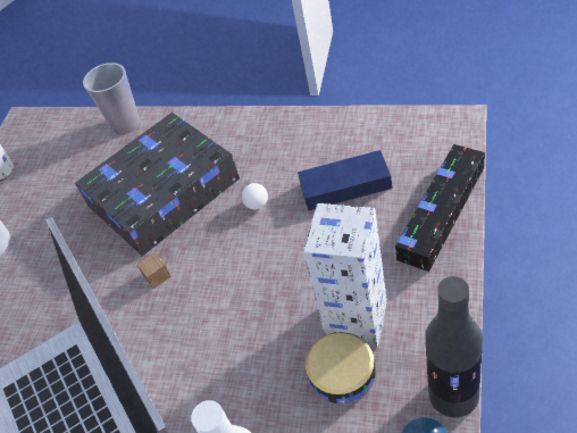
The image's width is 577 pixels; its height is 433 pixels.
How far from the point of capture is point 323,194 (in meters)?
1.10

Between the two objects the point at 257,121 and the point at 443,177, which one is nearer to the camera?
the point at 443,177

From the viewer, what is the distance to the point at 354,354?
91.5 cm

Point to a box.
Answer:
(440, 207)

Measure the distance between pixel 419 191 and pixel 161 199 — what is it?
0.39 metres

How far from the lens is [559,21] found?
2.72 metres

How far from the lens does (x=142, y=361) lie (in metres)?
1.00

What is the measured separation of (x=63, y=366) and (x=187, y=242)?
254mm

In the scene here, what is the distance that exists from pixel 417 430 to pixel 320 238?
237 millimetres

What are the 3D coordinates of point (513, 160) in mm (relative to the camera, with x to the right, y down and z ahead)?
(715, -177, 2342)

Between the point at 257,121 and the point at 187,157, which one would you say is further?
the point at 257,121

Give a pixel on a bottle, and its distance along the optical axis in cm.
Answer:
[453, 351], 76.7 cm

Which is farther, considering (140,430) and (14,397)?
(14,397)

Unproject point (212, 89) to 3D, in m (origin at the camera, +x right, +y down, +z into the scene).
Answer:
(-0.290, -0.489, 2.821)

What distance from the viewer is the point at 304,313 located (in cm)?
100.5

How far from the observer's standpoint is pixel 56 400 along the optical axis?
0.97 m

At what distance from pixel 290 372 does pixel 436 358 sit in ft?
0.77

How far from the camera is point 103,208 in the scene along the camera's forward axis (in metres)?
1.11

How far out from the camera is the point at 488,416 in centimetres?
184.2

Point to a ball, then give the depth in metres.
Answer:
[254,196], 1.108 metres
